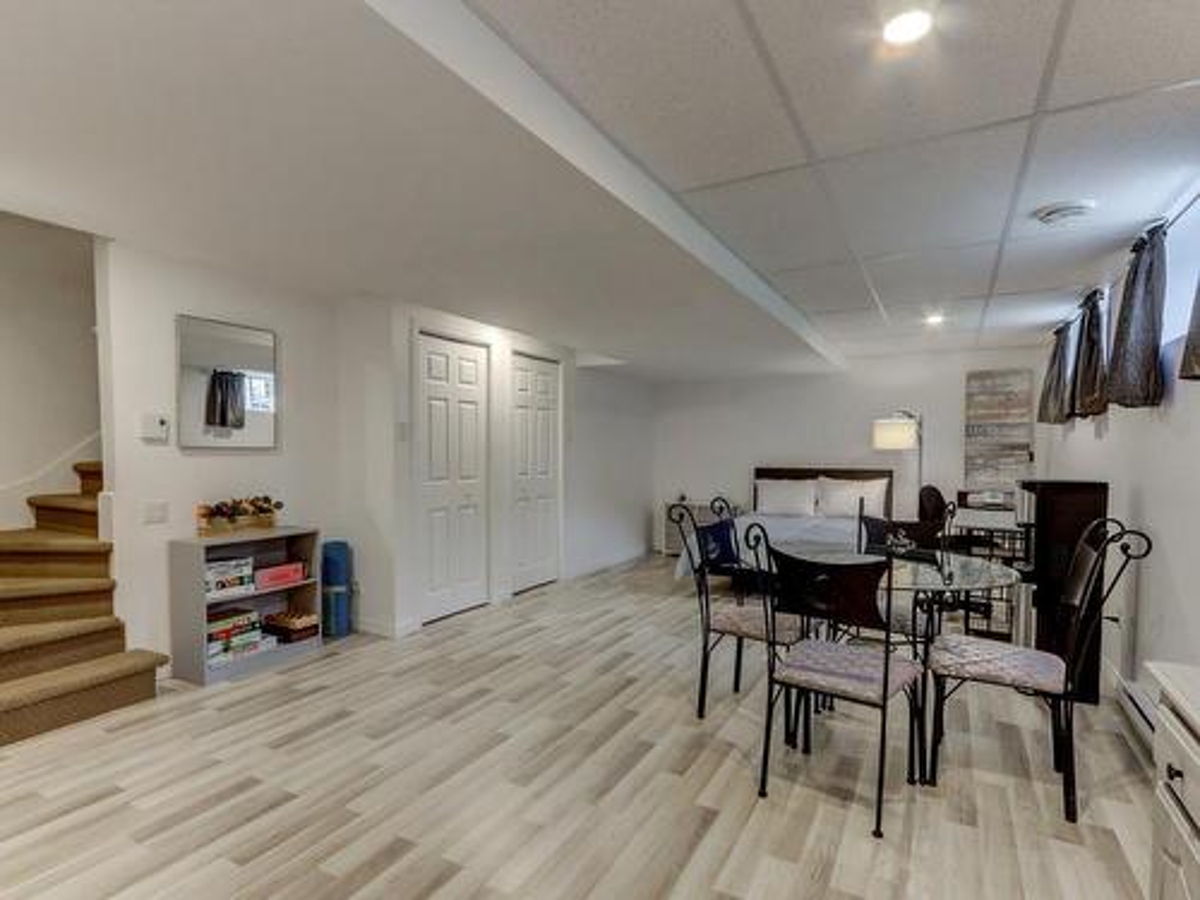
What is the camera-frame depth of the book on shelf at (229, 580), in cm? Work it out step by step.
Opposite edges: (204, 577), (254, 577)
Real size across the view ≈ 28.2 cm
Size in the image = 254 − 204 = 50 px
Focal length ≈ 610 px
Depth = focal length × real size / size in the image = 610 × 28.2 / 50 = 344.0 cm
